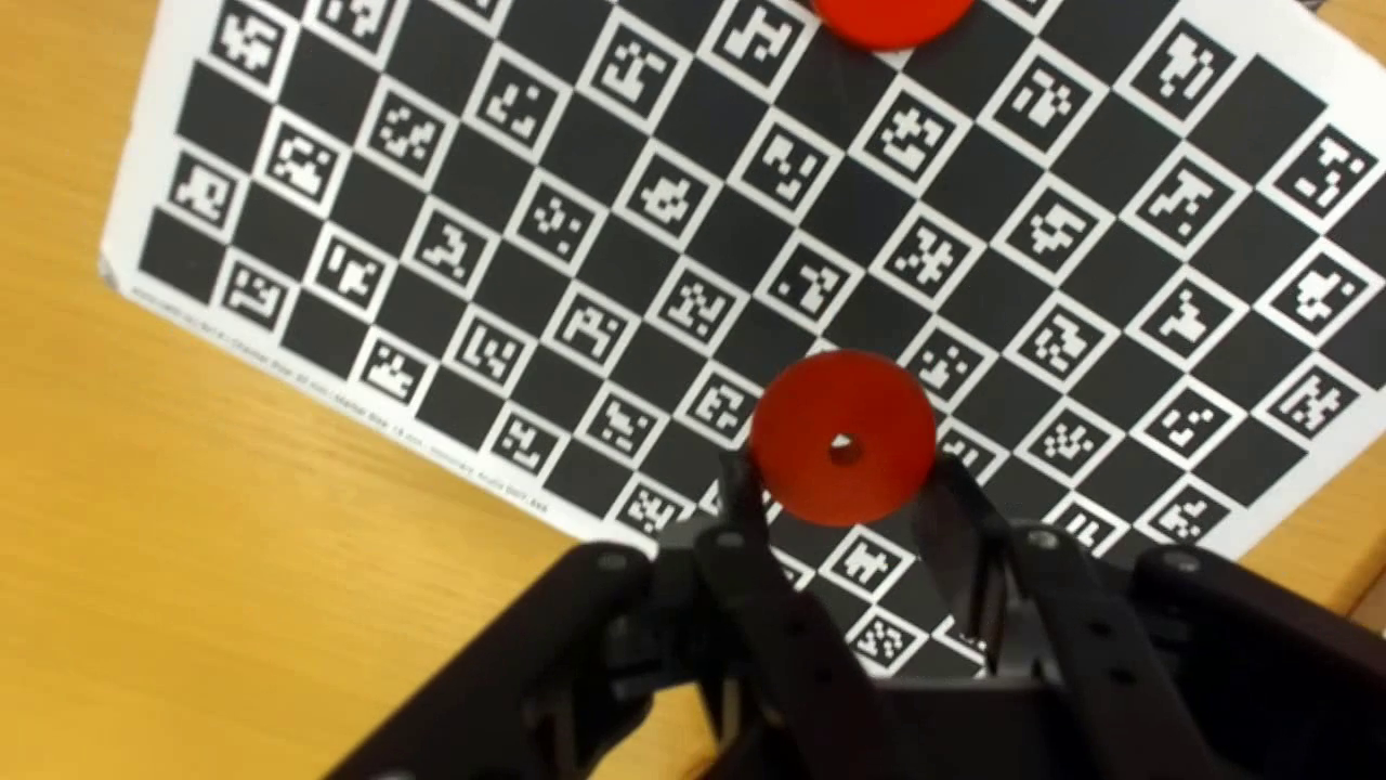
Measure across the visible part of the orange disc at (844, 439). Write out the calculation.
Physical size ≈ 3.6 cm
Edge pixels: (807, 359), (880, 517)
Apparent size = √((880 − 807)² + (517 − 359)²) = 174 px
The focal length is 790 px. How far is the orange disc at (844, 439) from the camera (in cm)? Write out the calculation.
Distance from the camera = focal length × physical size ÷ apparent size = 790 × 3.6 ÷ 174 = 16.3 cm
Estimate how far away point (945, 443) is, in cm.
20.7
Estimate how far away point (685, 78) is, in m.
0.176
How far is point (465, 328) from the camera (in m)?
0.206
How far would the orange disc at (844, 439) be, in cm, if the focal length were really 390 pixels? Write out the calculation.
Distance from the camera = focal length × physical size ÷ apparent size = 390 × 3.6 ÷ 174 = 8.1 cm
